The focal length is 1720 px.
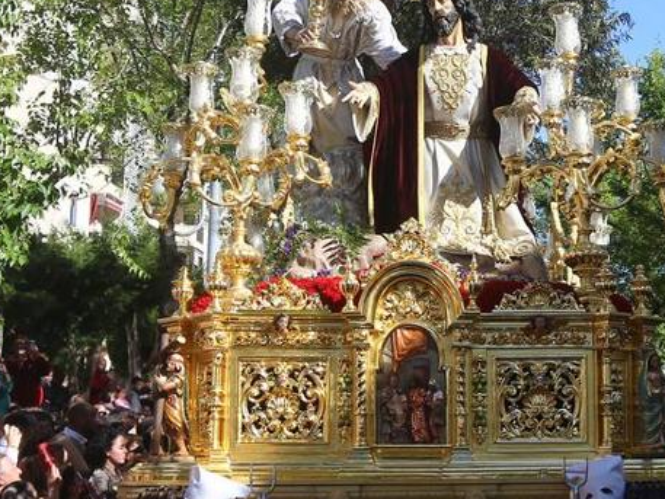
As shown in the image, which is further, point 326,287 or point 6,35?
point 6,35

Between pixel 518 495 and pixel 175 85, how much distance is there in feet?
52.9

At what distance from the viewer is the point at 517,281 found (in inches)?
374

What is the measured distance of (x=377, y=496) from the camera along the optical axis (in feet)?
29.2

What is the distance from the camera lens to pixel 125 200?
40.6 meters

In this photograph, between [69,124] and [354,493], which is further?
[69,124]

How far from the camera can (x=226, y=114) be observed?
10100mm

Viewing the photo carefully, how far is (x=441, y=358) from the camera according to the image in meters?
9.12

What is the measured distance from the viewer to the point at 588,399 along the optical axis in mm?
9124

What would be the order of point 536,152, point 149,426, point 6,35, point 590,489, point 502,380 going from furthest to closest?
point 6,35 > point 149,426 > point 536,152 > point 502,380 > point 590,489

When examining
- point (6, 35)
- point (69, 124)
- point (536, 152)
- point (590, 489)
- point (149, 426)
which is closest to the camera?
point (590, 489)

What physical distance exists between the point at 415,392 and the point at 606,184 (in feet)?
8.16

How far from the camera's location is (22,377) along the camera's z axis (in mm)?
20355

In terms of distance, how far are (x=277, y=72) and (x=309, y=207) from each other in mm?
10188

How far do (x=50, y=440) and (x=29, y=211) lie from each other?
4.08 metres

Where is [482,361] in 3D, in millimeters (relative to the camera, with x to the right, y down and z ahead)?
(798, 599, 9149)

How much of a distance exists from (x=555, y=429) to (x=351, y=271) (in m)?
1.39

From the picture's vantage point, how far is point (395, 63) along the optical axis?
10.7 metres

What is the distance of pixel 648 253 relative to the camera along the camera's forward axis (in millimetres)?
33630

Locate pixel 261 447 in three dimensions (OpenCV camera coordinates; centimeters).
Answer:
(-37, 105, 920)

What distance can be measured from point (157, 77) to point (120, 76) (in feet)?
1.97

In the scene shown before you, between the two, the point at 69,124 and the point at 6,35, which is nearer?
the point at 69,124

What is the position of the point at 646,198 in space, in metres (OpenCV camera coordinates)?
(5.85, -0.95, 31.67)
